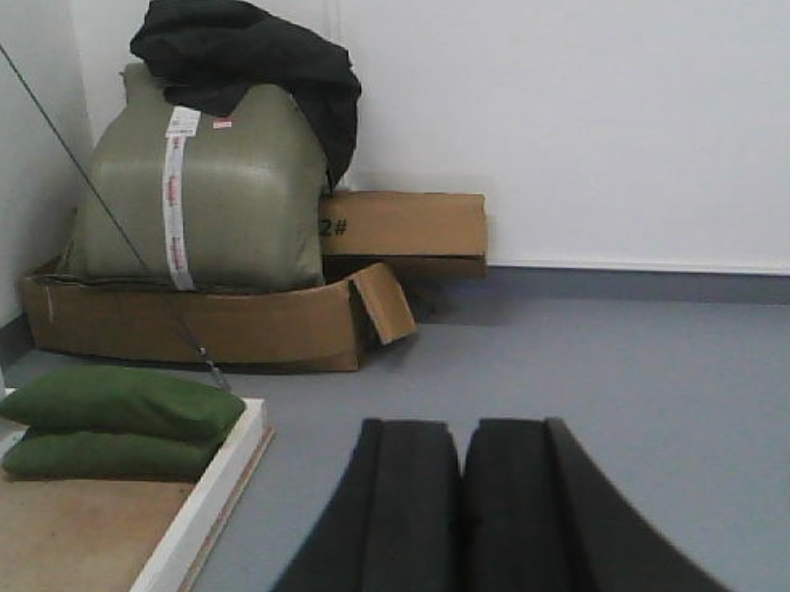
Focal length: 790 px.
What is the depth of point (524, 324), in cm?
229.7
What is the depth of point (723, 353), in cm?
213.5
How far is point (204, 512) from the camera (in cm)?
140.0
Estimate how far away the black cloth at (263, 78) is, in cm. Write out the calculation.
Real size: about 60.0 cm
Opposite edges: (145, 16), (356, 127)
Size in the image = sqrt((356 - 145)^2 + (127 - 16)^2) = 238 px
Depth = focal length * real size / size in the image = 790 * 60.0 / 238 = 199.2 cm
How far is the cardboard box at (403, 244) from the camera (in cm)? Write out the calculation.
Real size: about 24.0 cm
Opposite edges: (403, 193), (403, 276)
Size in the image = 276 - 193 = 83 px
Depth = focal length * real size / size in the image = 790 * 24.0 / 83 = 228.4 cm
